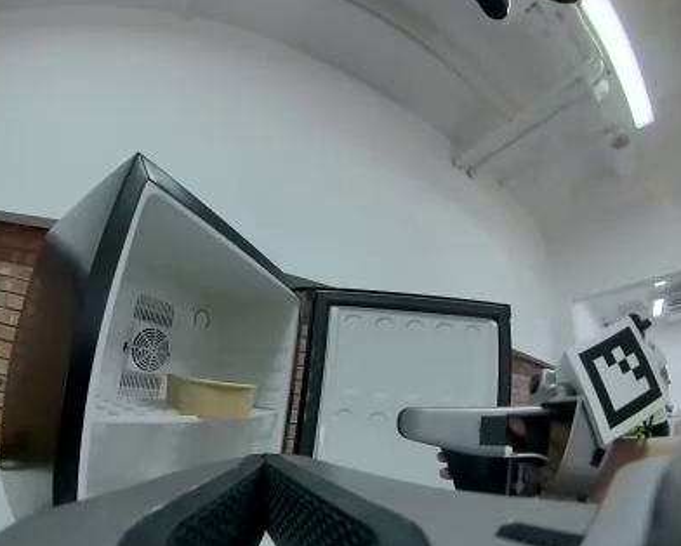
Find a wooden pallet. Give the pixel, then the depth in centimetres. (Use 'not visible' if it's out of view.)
not visible
